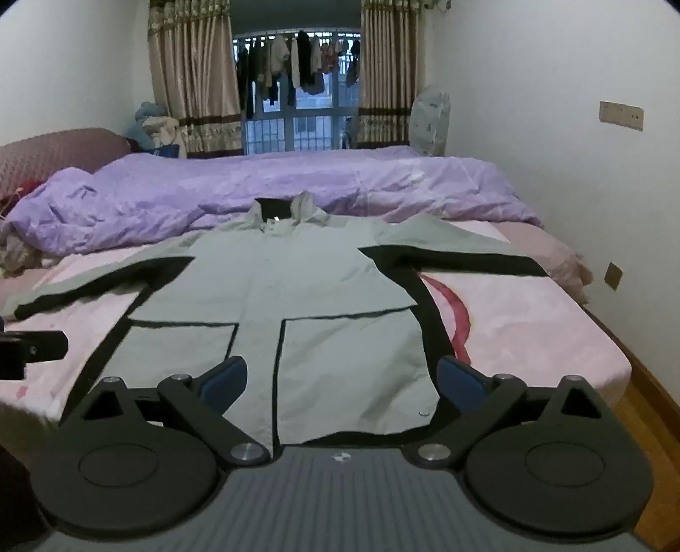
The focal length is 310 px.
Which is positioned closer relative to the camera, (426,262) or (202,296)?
(202,296)

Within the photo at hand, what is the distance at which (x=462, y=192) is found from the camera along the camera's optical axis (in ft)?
3.078

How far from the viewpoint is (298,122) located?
3458mm

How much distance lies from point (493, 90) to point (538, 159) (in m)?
0.610

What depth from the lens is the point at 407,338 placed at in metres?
0.368

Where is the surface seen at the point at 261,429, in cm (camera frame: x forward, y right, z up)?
(27.1, -7.6, -14.6)

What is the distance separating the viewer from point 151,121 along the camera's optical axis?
216.9 centimetres

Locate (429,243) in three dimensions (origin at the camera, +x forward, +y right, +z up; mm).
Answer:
(656, 192, 69)

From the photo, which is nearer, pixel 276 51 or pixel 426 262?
pixel 426 262

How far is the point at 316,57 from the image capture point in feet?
8.960

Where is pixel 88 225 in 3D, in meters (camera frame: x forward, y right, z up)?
(0.810, -0.849, 0.176)

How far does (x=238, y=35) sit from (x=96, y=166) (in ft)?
6.949

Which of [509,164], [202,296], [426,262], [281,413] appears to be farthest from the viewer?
[509,164]

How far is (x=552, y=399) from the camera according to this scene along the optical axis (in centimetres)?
6.4

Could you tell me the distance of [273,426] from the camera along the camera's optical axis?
274mm

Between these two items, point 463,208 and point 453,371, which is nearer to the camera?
point 453,371

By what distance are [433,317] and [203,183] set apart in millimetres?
961

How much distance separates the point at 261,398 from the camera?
0.992ft

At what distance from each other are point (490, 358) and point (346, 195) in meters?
0.607

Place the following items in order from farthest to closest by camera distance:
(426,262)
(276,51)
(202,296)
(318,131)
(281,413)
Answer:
(318,131) > (276,51) > (426,262) > (202,296) > (281,413)

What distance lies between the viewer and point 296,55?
8.640 feet

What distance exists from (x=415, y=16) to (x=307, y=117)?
1.773 metres

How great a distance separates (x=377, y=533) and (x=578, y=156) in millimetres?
1586
